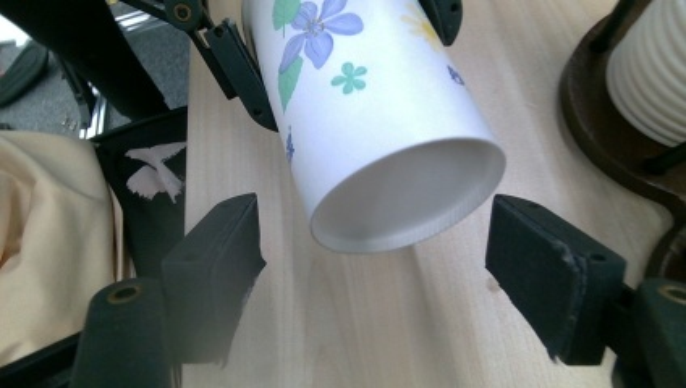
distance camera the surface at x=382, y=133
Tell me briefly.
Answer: About 3.0 inches from the camera.
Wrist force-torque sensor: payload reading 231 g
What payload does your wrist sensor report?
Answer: My wrist sensor reports a payload of 231 g.
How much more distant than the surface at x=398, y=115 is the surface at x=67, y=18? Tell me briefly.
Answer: About 9.7 inches further away.
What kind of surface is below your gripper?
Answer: It is a pale, light-coloured surface with a wood grain.
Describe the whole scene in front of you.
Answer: A white cup decorated with blue, green and yellow flowers and leaves is tilted with its open end facing the camera, with black gripper parts around it. Beneath it is a pale wood-grain surface, with a dark brown stand holding a stack of white, ridged items on the right. On the left are cream fabric, a black container with a crumpled pale scrap in it, and a grey floor.
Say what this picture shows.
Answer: A white paper cup with a floral pattern is tilted between black gripper parts above a pale wood-grain surface.
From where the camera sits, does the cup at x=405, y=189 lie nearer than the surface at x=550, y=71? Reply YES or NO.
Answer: YES
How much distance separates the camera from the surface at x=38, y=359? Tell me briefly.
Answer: Close to 2.2 inches.
